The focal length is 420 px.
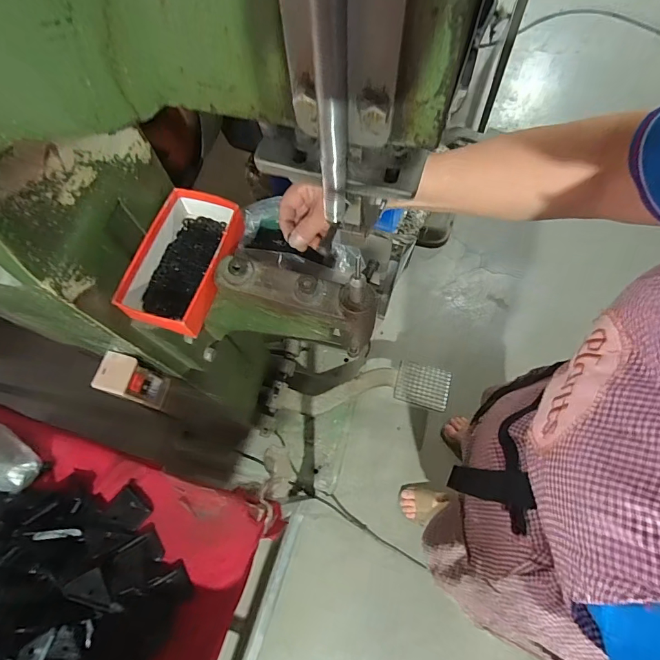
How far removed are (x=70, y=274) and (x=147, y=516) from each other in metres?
0.270

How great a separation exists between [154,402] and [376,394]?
80.4cm

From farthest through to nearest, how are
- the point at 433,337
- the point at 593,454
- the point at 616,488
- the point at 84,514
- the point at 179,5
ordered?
the point at 433,337 > the point at 84,514 > the point at 593,454 > the point at 616,488 > the point at 179,5

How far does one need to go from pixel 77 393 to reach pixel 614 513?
1676mm

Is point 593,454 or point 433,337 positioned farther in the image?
point 433,337

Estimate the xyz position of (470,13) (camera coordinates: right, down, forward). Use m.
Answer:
(0.042, -0.095, 0.125)

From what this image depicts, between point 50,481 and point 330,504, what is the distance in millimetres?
880

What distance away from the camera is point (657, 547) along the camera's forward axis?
0.186 meters

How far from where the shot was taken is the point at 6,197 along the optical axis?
295mm

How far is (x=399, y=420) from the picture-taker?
129.8 cm

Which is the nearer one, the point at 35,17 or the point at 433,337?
the point at 35,17

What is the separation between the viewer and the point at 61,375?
150.7cm

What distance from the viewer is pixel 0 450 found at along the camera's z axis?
1.449 ft

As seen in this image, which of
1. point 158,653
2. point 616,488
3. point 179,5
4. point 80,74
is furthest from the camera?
point 158,653

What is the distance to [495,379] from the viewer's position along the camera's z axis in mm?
1318

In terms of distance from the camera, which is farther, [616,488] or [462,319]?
[462,319]

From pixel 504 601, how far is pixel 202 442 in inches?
39.59

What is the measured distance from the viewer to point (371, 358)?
1.382 m

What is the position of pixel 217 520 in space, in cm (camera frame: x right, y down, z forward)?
(-12.2, 20.7, 45.2)

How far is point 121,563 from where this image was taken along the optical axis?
431mm

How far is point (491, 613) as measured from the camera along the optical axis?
1.530 feet

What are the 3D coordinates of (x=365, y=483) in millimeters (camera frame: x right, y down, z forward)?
(106, 462, 1250)

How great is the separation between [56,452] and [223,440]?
2.599ft
